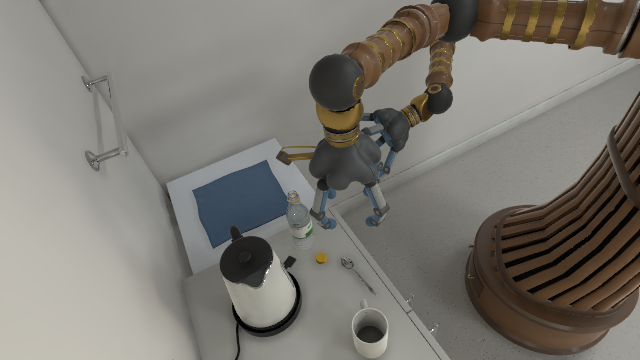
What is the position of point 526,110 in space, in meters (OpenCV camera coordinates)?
(1.426, -0.480, 2.421)

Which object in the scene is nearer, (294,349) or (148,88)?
(294,349)

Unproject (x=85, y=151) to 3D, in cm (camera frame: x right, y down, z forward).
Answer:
(-48.5, -5.9, 72.4)

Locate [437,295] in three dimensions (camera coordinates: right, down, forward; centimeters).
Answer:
(56.8, 55.9, 169.6)

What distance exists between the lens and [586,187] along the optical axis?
1.231m

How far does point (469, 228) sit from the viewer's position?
1.936 m

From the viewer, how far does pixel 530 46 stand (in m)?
2.020

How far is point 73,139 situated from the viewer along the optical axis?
0.693 m

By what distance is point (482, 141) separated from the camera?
7.801 feet

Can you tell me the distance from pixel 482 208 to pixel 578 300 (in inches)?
31.25

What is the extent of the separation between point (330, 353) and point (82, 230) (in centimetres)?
57.7

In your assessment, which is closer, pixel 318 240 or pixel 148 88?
pixel 318 240

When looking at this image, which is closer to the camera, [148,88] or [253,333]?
[253,333]

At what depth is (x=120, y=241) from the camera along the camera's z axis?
0.688 m

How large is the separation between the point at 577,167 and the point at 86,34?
253.8 cm

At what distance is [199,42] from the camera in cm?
116.0

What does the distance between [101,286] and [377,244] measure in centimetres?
156.5

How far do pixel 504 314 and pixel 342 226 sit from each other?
88.3 centimetres

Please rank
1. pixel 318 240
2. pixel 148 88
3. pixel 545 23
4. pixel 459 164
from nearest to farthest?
pixel 545 23
pixel 318 240
pixel 148 88
pixel 459 164

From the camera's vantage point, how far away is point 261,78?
4.407ft

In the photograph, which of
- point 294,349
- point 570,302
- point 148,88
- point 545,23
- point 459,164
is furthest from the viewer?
point 459,164

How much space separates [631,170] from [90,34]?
161.4 cm

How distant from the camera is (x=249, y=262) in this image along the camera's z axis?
75.2 cm
